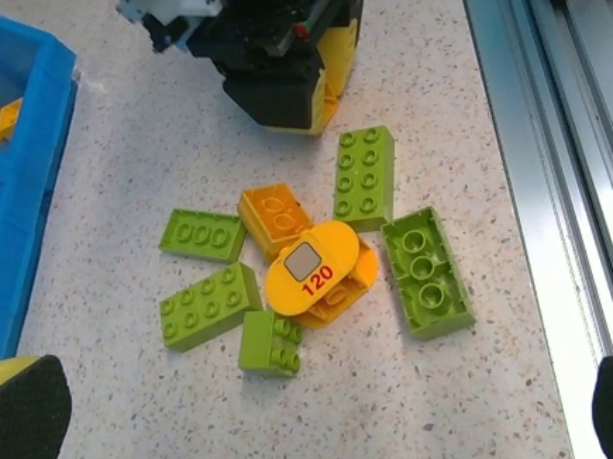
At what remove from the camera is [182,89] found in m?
0.477

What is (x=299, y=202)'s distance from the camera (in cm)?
37.0

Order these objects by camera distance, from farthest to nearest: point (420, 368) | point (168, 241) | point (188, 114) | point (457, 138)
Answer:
point (188, 114)
point (168, 241)
point (457, 138)
point (420, 368)

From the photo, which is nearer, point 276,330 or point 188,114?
point 276,330

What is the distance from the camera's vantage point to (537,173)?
1.001ft

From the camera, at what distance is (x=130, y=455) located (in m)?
0.354

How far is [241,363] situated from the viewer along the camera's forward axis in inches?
12.07

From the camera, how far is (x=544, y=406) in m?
0.260

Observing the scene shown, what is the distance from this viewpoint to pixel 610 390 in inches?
3.51

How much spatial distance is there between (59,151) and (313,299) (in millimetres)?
328

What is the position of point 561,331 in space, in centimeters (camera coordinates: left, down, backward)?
(-12.6, 5.0, -27.0)

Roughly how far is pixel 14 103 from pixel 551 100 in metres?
0.496

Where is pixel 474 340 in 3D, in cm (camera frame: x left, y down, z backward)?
(-8.7, 5.7, -28.6)

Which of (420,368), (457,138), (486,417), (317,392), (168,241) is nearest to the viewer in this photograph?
(486,417)

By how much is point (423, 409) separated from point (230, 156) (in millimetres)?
230

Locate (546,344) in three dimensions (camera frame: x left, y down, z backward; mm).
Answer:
(-118, 56, -270)

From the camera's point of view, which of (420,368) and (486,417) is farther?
(420,368)

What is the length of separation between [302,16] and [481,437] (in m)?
0.230

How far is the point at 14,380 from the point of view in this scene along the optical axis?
0.273ft

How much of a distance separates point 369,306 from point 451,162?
10.0cm

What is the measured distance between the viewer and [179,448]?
0.340 metres

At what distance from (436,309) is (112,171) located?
318 millimetres

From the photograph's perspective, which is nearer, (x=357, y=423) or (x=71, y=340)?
(x=357, y=423)
